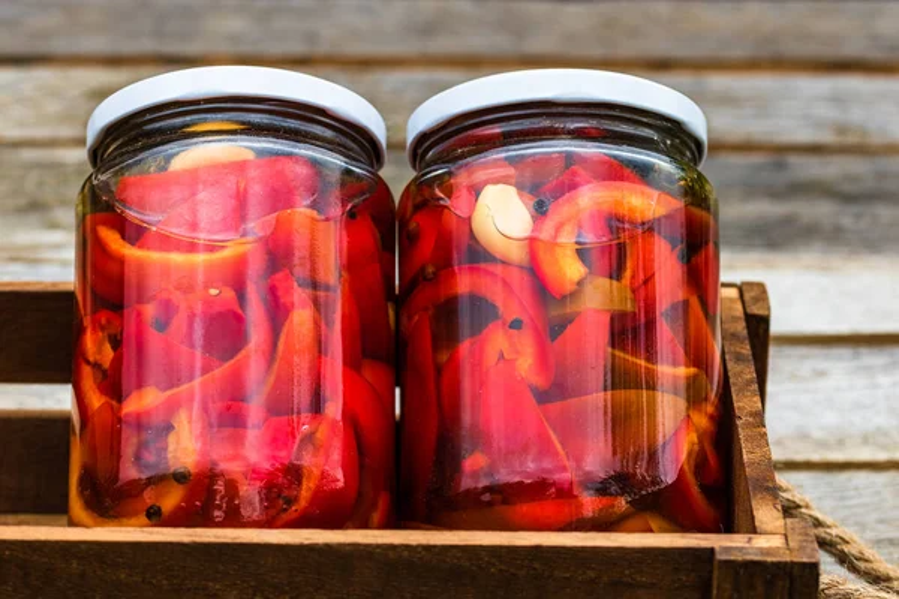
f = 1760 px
Operator: What's the z-distance of the glass jar located at (x=235, y=306) from the camera?
Robot: 47.5 centimeters.
Operator: How far does the jar lid located at (x=237, y=87) lie from the point of view of this shot?
Robot: 49.6 centimeters.
Operator: i need the depth for the second glass jar located at (x=561, y=310)
Robot: 47.9 centimeters.
Operator: Guess how far the red bell pepper slice located at (x=418, y=420) is from the lens.
Robot: 49.8 centimeters.
Operator: Say the depth of the jar neck located at (x=553, y=128).
Robot: 50.5 centimeters.
